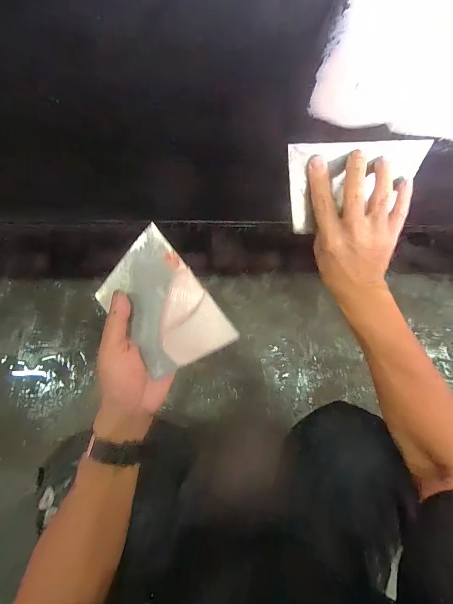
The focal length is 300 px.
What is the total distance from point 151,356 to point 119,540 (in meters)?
0.20

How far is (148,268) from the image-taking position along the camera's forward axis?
1.012ft

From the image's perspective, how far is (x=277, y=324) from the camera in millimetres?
831

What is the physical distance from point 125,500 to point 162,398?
11.4 centimetres

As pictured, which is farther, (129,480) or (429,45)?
(429,45)

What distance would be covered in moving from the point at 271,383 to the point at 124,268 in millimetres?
577

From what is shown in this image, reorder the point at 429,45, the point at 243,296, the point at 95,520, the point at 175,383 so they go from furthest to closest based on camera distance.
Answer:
1. the point at 243,296
2. the point at 175,383
3. the point at 429,45
4. the point at 95,520

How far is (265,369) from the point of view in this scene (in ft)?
2.60

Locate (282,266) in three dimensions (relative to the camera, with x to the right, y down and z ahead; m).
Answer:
(0.152, -0.097, 0.821)

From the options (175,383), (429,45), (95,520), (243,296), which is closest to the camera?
(95,520)

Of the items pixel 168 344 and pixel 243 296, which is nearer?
pixel 168 344

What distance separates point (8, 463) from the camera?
697 millimetres

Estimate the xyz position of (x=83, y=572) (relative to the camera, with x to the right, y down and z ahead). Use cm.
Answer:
(-14.1, 26.3, 29.8)

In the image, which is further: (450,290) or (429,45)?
(450,290)

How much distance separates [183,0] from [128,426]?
0.41m

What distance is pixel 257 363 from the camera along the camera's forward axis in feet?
2.61

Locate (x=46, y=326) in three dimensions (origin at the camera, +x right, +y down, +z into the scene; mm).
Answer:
(-493, 67, 803)

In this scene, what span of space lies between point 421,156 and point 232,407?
64.7 centimetres

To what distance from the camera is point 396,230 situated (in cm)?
32.9

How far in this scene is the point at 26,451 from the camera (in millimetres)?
718

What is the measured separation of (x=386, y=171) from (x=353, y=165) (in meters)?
0.04

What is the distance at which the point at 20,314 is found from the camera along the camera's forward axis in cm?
78.0

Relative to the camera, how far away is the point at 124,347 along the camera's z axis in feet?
0.94
